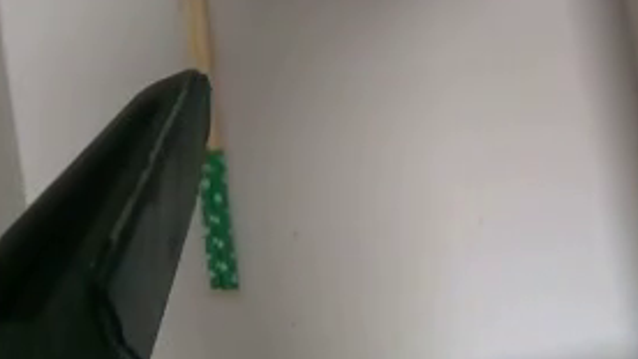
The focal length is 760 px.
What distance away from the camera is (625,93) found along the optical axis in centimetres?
37.4

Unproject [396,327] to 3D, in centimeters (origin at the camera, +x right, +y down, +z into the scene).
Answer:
(4.2, 7.7, 40.1)

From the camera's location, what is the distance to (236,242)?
41.7 centimetres

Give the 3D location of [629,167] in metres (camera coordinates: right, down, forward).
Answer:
(0.162, -0.005, 0.375)

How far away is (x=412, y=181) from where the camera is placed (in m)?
0.40

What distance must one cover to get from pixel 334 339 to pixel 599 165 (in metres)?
0.17

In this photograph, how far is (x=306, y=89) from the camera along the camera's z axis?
40.9 centimetres

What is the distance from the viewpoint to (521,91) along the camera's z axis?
0.39m

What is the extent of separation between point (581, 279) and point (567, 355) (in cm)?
4.0

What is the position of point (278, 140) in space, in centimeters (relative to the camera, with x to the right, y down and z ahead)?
(-2.0, -2.2, 41.2)

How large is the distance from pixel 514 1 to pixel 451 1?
3.3 cm

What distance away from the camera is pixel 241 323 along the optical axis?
0.42 m

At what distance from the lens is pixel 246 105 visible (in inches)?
16.32

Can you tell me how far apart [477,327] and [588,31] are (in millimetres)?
167

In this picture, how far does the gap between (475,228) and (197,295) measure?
0.15 m

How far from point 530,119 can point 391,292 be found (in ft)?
0.38

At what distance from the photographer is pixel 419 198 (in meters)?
0.40

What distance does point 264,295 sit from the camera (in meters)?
0.41
